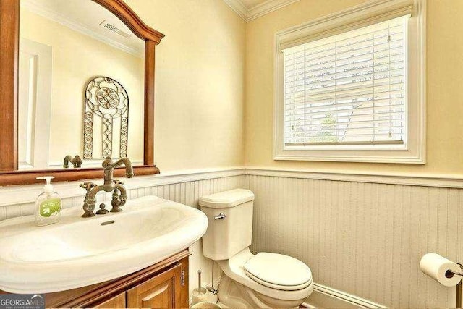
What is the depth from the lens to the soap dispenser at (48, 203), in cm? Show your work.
Opposite edges: (49, 176), (48, 224)
True size parallel to the image plane ≈ 16.7 cm
Apparent size = sqrt((49 - 48)^2 + (224 - 176)^2) = 48 px
Focal length ≈ 220 px
Distance from the camera = focal length * true size / apparent size = 220 * 16.7 / 48 = 76.5 cm
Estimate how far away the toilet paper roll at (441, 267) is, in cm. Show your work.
Opposite edges: (420, 260), (461, 279)
True size parallel to the image plane ≈ 23.0 cm
Apparent size = sqrt((461 - 420)^2 + (279 - 260)^2) = 45 px
Distance from the camera = focal length * true size / apparent size = 220 * 23.0 / 45 = 112.4 cm
